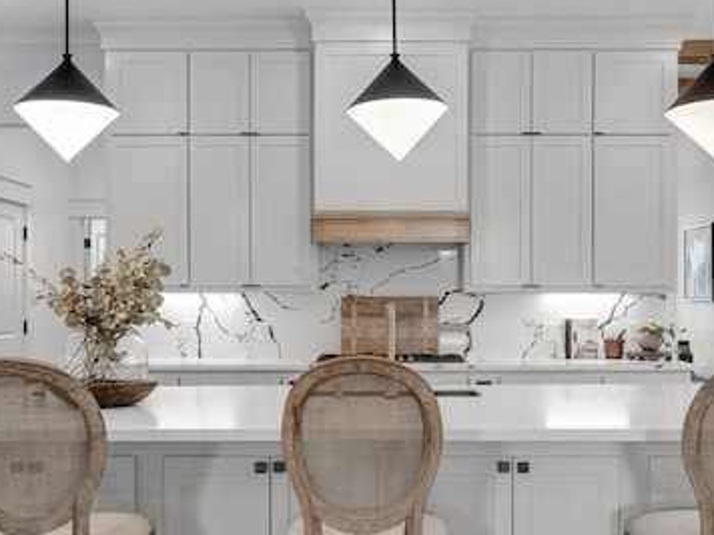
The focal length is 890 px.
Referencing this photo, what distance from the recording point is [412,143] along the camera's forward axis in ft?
10.3

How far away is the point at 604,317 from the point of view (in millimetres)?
5448

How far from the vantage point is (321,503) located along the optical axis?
6.99 ft

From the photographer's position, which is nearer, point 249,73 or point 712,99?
point 712,99

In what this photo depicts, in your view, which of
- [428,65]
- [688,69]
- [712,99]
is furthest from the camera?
[688,69]

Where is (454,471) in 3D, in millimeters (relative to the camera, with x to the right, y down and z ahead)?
(296, 627, 2765)

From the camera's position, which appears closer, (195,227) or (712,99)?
(712,99)

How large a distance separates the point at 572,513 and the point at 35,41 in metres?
4.05

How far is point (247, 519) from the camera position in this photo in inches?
107

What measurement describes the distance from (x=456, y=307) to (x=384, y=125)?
2475mm

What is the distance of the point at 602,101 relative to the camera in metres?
5.08

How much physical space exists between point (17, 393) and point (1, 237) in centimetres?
429

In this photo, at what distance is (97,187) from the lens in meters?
7.32

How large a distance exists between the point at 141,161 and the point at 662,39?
298 cm

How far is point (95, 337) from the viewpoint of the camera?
2786 millimetres

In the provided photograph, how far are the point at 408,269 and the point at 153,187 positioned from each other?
156 cm

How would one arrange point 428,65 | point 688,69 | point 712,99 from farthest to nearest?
point 688,69 → point 428,65 → point 712,99

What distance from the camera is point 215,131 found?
196 inches

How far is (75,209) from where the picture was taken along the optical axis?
7.25 meters

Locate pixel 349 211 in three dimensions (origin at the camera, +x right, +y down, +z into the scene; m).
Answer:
(-0.04, -0.31, 4.90)

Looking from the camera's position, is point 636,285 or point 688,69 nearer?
point 636,285

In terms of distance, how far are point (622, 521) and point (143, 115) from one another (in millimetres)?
3371

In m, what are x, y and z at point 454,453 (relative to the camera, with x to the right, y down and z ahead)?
(0.30, 0.57, 2.76)
